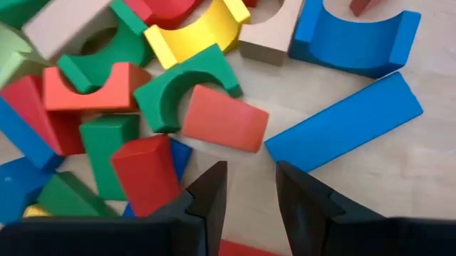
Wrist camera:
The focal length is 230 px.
If someone at the camera is told to take the rightmost of the two, which do they pick, the long blue block at pixel (366, 114) or the wider blue block at pixel (24, 178)? the long blue block
If the red block at pixel (141, 161) and the wider blue block at pixel (24, 178) were swept leftward together in the camera's view, which of the red block at pixel (141, 161) or the wider blue block at pixel (24, 178) would be at the back, liable to be bumped from behind? the red block
Reading across the image the way English is read, which one comes later, the long blue block at pixel (366, 114) or the red block at pixel (141, 161)? the long blue block
